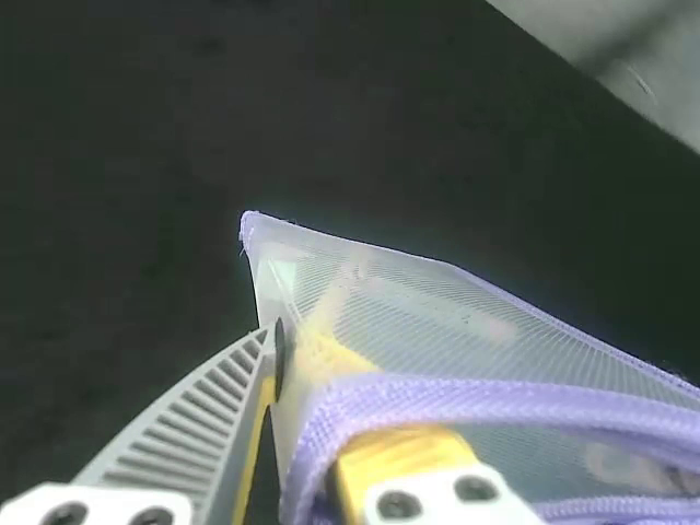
If I'm looking through this camera, how far away is point (181, 407) (mm)? -> 99 mm.
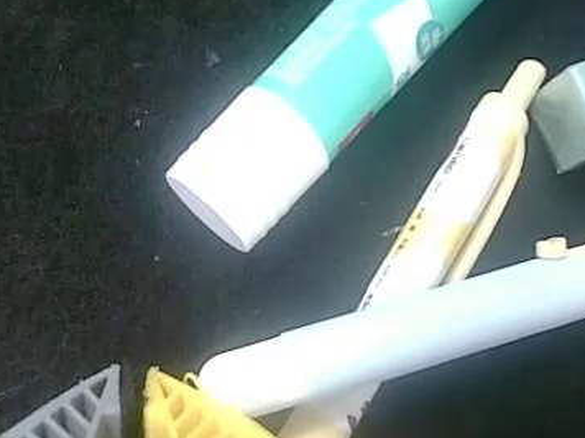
If I'm looking through this camera, how far away is point (373, 107) (mm)? -> 135 mm.
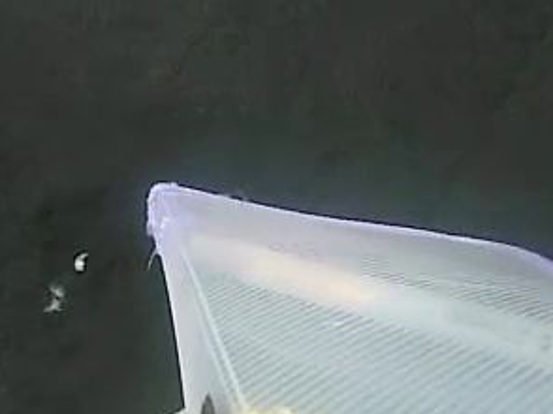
If I'm looking through this camera, how far away is point (350, 136) (mm)? -> 306 mm.
